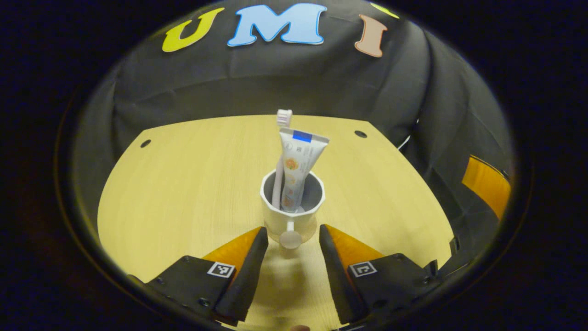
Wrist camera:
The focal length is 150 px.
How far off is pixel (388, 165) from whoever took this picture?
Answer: 43.8 centimetres.
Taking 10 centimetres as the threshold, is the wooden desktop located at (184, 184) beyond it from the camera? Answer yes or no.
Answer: Yes.
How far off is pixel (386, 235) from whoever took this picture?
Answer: 25.4 centimetres.
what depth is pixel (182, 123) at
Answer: 51.0 centimetres.
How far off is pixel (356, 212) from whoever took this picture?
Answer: 29.9 centimetres.
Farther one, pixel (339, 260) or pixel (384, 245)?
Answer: Pixel (384, 245).
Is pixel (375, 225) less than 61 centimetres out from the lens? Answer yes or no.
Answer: Yes.
